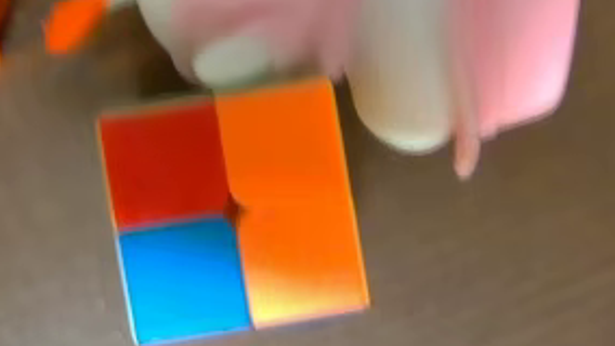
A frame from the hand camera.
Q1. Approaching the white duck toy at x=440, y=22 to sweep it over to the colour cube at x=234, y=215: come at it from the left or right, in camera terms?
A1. Right.

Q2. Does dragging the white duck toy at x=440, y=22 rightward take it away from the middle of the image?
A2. Yes.

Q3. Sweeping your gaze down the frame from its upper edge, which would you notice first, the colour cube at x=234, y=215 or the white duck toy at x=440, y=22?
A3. The white duck toy.

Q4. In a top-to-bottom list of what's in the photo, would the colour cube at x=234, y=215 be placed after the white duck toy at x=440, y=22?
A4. Yes.

